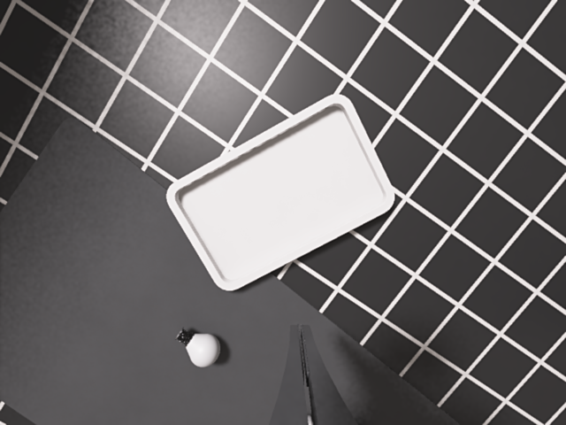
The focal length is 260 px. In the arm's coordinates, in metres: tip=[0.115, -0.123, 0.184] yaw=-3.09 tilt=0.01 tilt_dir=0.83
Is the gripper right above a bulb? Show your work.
Bulb: pixel (200, 347)
Where the gripper would land: (293, 270)
Offset right in the image ≈ -0.077 m
Offset up in the image ≈ -0.058 m
Image right, in the arm's axes = (cos(yaw), sin(yaw)) = (cos(-3.09), sin(-3.09)) = (-0.999, -0.052)
Image up, in the arm's axes = (-sin(yaw), cos(yaw)) = (0.052, -0.999)
Move = offset right × image right + offset up × image up = -0.077 × (-0.999, -0.052) + (-0.058) × (0.052, -0.999) = (0.074, 0.062) m
Goal = tip + move = (0.115, -0.123) + (0.074, 0.062) = (0.189, -0.061) m
Length of the move = √(0.074² + 0.062²) = 0.097 m
Lined up (within 0.02 m)? 0.097 ≥ 0.02, so no
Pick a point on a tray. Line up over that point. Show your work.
Tray: pixel (282, 193)
Where the gripper would land: (293, 270)
Offset right in the image ≈ -0.010 m
Offset up in the image ≈ 0.069 m
Image right, in the arm's axes = (cos(yaw), sin(yaw)) = (cos(-3.09), sin(-3.09)) = (-0.999, -0.052)
Image up, in the arm's axes = (-sin(yaw), cos(yaw)) = (0.052, -0.999)
Move = offset right × image right + offset up × image up = -0.010 × (-0.999, -0.052) + 0.069 × (0.052, -0.999) = (0.014, -0.068) m
Goal = tip + move = (0.115, -0.123) + (0.014, -0.068) = (0.129, -0.191) m
Length of the move = √(0.014² + (-0.068)²) = 0.069 m
Lined up before moving (within 0.02 m)? 0.069 ≥ 0.02, so no
